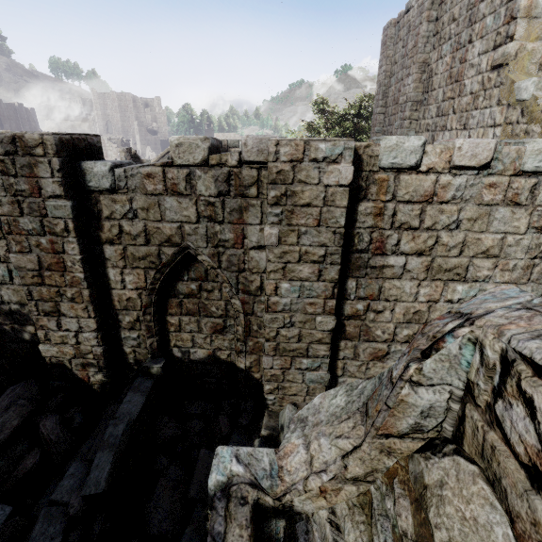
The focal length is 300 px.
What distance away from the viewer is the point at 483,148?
4682 millimetres

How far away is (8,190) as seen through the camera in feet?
16.4

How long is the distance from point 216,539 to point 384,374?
3.83ft

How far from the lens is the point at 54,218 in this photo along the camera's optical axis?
5144mm

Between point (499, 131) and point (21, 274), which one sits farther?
point (499, 131)

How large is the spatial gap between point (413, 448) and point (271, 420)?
18.1ft

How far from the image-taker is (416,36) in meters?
11.9

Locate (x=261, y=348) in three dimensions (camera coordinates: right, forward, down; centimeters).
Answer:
(-20, 641, 163)

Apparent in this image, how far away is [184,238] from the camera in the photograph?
5546 millimetres

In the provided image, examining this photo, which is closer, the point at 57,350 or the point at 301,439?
the point at 301,439

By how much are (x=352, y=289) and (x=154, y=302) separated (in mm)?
3973

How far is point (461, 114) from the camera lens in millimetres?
9344

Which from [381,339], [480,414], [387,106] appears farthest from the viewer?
[387,106]

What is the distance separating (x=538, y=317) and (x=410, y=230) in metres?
4.63

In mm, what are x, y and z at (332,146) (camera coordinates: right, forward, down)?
(918, 4495, -1871)

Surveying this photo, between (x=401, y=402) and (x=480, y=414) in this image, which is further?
(x=401, y=402)

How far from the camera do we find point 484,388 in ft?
3.44

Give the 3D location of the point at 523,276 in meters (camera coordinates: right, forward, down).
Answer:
(4.62, 5.54, 0.09)

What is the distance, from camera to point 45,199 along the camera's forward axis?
5.02 meters

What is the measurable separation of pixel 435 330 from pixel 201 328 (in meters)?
5.89

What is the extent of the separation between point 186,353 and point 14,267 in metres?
3.67

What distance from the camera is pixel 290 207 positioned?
16.0ft

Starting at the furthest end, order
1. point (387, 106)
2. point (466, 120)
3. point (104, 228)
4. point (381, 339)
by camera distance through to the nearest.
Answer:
point (387, 106)
point (466, 120)
point (381, 339)
point (104, 228)
